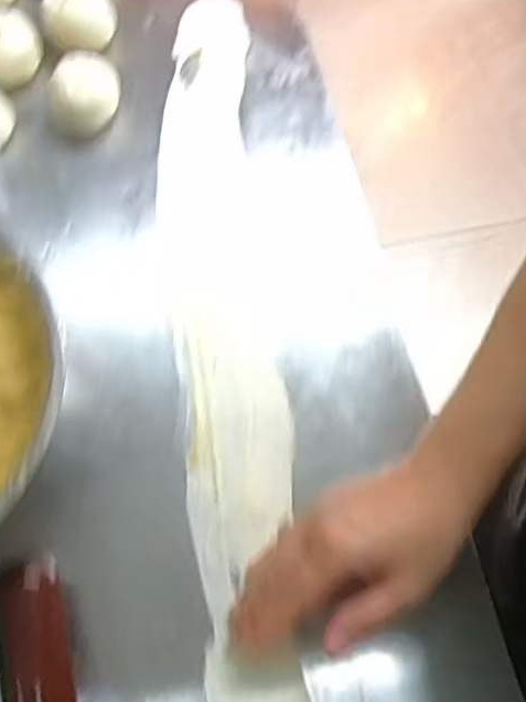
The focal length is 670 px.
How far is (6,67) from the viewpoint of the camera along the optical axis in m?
0.55

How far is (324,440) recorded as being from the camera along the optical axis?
46.1 cm

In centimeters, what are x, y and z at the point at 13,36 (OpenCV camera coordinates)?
(-21.1, -26.6, 55.2)

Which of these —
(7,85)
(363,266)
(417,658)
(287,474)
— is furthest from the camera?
(363,266)

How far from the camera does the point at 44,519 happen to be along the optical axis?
0.43 m

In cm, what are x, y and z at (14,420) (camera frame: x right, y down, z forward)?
(-16.6, 4.6, 44.7)

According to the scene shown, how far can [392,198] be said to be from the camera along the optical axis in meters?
1.48

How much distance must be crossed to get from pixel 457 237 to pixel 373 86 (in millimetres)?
454

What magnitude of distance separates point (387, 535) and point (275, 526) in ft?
0.32

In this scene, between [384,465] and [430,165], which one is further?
[430,165]

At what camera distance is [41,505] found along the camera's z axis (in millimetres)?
432

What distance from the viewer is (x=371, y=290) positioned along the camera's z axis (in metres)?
1.37

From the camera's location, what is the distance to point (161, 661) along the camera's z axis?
16.88 inches

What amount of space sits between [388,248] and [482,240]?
23.3 cm

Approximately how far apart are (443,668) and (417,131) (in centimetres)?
143.4

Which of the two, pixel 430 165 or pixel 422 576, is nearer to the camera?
pixel 422 576

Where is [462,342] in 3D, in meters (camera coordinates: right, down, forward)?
(0.424, -0.019, 1.424)

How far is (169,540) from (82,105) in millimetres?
350

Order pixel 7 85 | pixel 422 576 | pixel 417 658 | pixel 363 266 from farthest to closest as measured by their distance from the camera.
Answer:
pixel 363 266
pixel 7 85
pixel 417 658
pixel 422 576

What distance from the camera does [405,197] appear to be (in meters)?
1.48

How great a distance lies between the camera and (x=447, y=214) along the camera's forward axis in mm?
1490

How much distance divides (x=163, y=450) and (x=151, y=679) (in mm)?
143

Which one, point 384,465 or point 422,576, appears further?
point 384,465
